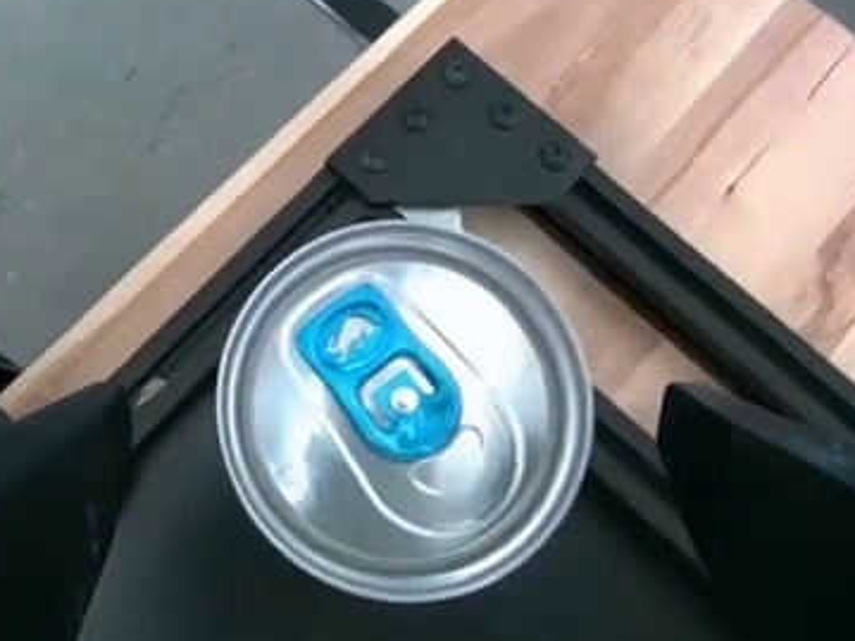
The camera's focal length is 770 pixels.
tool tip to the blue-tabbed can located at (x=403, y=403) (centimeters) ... 0.5
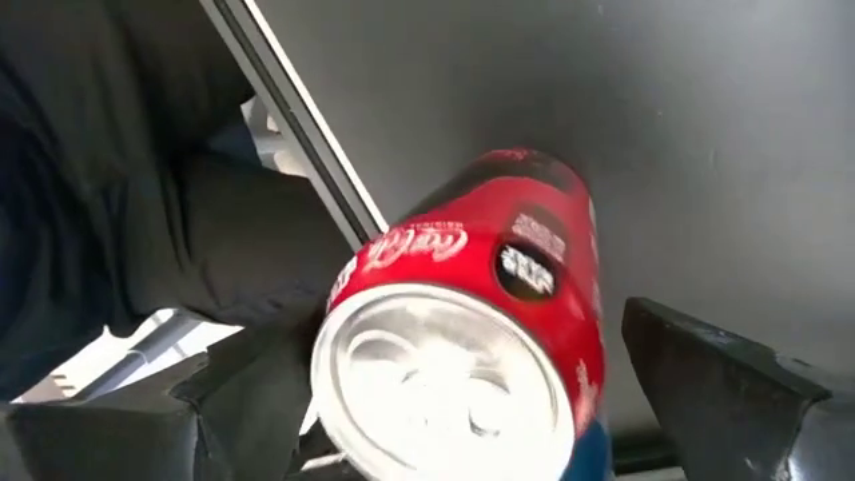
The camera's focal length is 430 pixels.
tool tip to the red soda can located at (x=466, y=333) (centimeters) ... 3.0
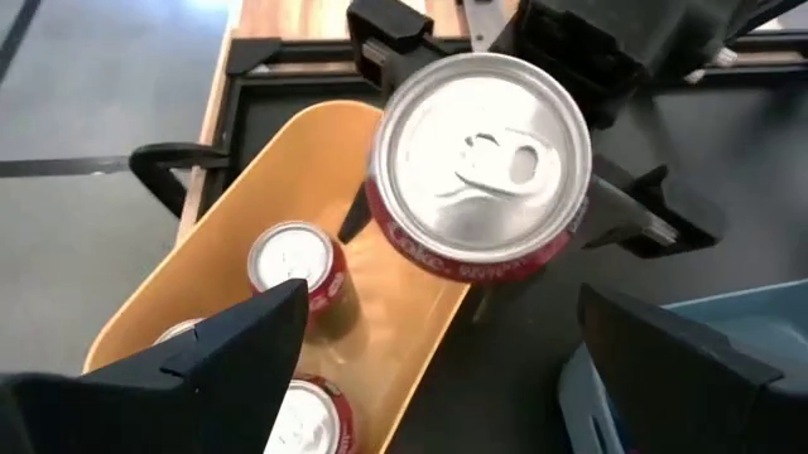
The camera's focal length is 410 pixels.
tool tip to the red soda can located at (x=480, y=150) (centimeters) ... 4.5
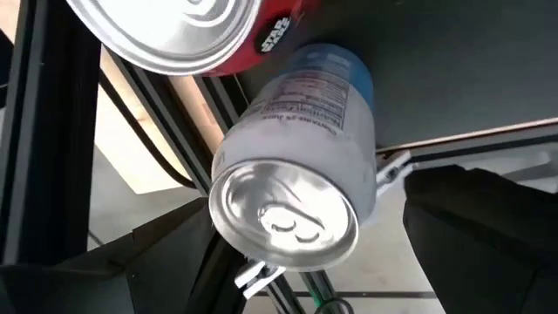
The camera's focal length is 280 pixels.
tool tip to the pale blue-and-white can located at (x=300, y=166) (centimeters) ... 2.5
